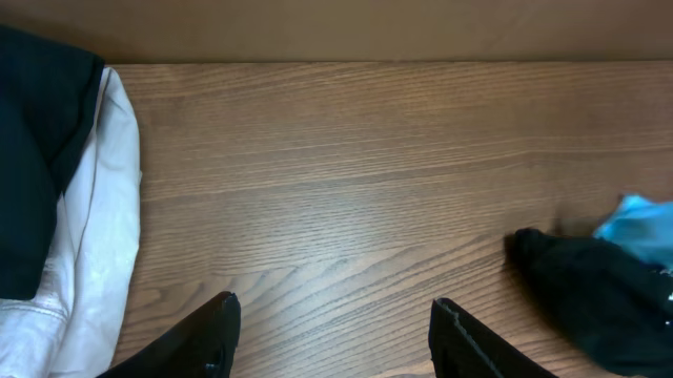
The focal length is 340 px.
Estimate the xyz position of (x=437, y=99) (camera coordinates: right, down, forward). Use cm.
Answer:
(14.0, -12.6, 47.5)

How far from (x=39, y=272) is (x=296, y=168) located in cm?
24.6

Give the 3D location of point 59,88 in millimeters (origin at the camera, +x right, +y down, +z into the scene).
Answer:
(-194, -71, 236)

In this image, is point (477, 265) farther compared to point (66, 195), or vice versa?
point (477, 265)

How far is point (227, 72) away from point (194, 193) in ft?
0.51

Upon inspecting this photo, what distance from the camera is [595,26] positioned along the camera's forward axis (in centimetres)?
48.5

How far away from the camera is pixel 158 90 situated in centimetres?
38.6

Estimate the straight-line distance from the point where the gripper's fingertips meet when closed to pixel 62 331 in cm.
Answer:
22.7

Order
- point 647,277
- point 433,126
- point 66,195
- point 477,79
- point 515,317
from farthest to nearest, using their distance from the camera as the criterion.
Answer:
point 477,79, point 433,126, point 515,317, point 647,277, point 66,195

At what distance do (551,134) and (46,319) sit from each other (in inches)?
23.70

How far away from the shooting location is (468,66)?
50.8cm

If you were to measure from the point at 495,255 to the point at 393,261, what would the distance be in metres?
0.14

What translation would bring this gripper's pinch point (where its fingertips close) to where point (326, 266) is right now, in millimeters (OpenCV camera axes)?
(-11, 48, 272)

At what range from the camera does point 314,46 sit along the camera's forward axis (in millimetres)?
415

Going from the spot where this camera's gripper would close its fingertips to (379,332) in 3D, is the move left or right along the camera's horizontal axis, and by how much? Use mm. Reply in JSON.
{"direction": "right", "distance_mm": 45}

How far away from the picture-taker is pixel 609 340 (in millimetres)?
344

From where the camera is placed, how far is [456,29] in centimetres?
43.0

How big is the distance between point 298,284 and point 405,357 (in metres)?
0.14

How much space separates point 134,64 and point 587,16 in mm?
580

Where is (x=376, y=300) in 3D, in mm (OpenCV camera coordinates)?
(43, 119, 367)

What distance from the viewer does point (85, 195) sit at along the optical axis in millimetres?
266

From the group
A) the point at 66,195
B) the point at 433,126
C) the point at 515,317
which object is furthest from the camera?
the point at 433,126

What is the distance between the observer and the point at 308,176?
0.39m

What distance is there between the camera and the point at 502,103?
0.50m

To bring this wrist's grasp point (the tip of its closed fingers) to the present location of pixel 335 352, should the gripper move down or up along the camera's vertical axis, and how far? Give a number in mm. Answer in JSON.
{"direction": "down", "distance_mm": 129}

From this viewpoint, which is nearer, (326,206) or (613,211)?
(326,206)

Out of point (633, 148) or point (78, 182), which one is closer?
point (78, 182)
